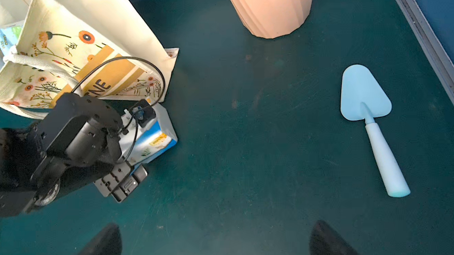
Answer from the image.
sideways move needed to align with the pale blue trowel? 258 millimetres to the right.
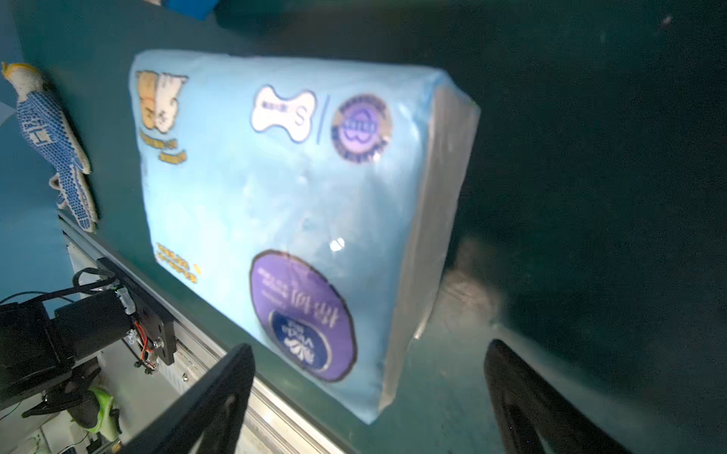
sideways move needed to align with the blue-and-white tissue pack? 16 millimetres to the left.
